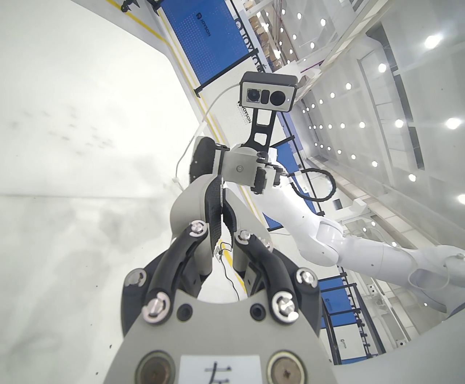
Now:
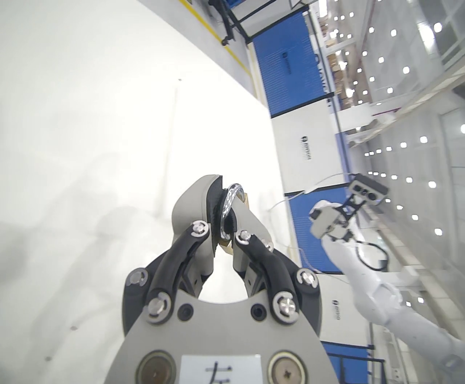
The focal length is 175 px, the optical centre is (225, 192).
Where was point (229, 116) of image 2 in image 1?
[63, 41]
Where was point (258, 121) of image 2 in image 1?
[143, 61]
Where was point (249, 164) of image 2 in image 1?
[125, 108]
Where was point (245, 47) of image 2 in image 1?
[154, 13]
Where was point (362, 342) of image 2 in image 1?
[334, 275]
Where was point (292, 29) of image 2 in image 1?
out of view
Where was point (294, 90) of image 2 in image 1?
[218, 54]
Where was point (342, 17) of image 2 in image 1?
out of view
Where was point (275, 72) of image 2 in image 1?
[195, 37]
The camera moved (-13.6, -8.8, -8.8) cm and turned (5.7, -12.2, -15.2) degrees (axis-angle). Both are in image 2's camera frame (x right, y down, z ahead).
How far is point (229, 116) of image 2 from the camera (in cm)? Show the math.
In image 1: (63, 41)
Lens distortion: too large to triangulate
Depth: about 39.4 cm
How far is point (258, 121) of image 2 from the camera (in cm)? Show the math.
In image 1: (143, 61)
Lens distortion: too large to triangulate
Depth: about 58.3 cm
